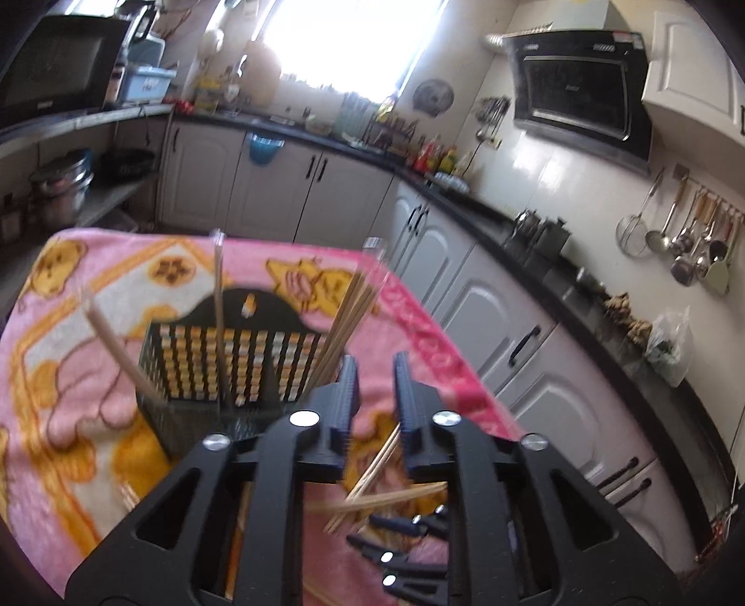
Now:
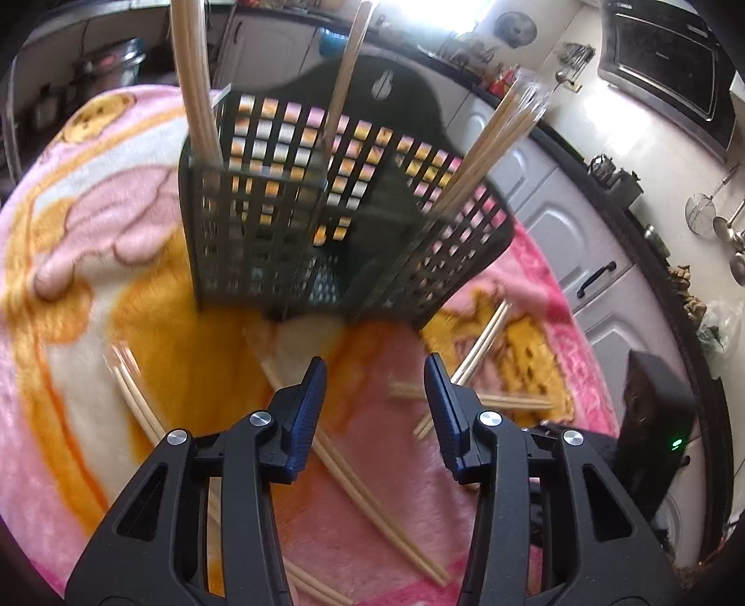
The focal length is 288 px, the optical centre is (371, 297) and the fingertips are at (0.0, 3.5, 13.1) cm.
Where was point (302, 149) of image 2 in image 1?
[209, 358]
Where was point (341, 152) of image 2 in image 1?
[235, 353]
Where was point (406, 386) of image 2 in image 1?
[315, 503]
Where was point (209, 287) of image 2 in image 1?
[172, 450]
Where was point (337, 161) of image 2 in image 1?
[235, 362]
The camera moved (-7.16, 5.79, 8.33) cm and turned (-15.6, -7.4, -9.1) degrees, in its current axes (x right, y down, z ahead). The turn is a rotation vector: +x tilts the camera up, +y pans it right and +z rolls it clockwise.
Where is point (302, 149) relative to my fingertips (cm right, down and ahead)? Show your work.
In image 1: (209, 358)
Lens distortion: too large to triangulate
Depth by eye ≈ 16.1 cm
Right of the camera ≈ -4.4 cm
Down from the camera ≈ -9.3 cm
Offset = (right, down, depth) - fingertips = (-4.4, -9.3, 16.1) - (0.0, 3.5, 13.1) = (-4.4, -12.8, 3.0) cm
Is that point where the fingertips would close? no
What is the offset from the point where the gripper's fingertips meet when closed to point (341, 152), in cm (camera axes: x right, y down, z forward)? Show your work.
In image 1: (235, 353)
Lens distortion: too large to triangulate
Depth by eye ≈ 16.6 cm
Right of the camera ≈ -1.9 cm
Down from the camera ≈ -9.2 cm
Offset = (right, down, depth) - fingertips = (-1.9, -9.2, 16.6) - (0.0, 3.5, 13.1) = (-1.9, -12.7, 3.5) cm
Is that point where the fingertips would close? no
